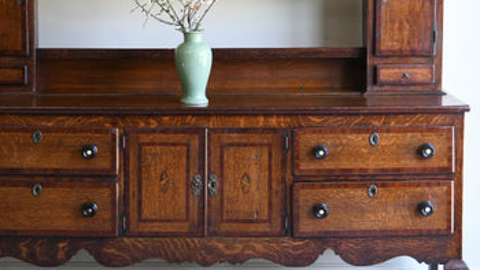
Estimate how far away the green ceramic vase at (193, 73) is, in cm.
399.4
